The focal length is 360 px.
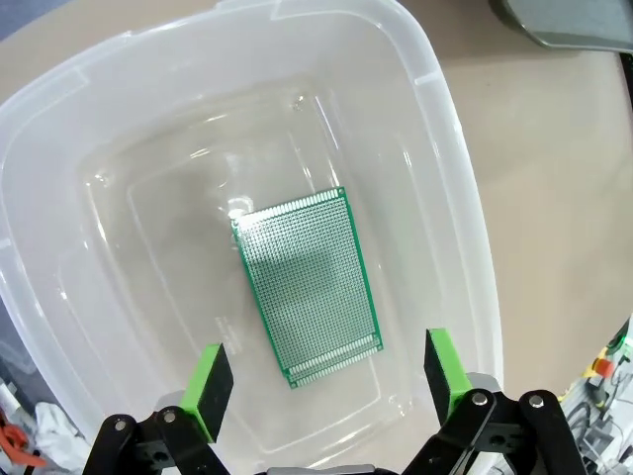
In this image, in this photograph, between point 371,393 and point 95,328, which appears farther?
point 371,393

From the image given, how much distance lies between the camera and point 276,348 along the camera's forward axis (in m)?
0.252

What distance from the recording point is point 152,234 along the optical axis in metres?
0.214

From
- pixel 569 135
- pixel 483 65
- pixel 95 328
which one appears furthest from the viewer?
pixel 569 135

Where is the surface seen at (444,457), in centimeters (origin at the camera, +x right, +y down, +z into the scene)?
(3.4, 5.6, 7.8)

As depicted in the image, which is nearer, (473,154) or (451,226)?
(451,226)

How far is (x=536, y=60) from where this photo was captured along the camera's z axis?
0.293 metres

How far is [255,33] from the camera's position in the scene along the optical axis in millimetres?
141

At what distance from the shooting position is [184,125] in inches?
8.22

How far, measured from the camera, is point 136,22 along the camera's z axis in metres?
0.187

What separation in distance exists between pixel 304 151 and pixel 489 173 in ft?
0.562

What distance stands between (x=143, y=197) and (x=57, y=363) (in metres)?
0.121

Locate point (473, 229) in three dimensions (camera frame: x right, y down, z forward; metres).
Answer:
(0.079, -0.007, 0.169)

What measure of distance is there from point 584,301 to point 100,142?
1.801ft

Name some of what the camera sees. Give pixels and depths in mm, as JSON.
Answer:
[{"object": "circuit board", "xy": [309, 285], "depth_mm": 252}]

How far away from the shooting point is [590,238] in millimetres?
364

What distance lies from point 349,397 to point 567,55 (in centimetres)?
44.4

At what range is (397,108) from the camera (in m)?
0.177
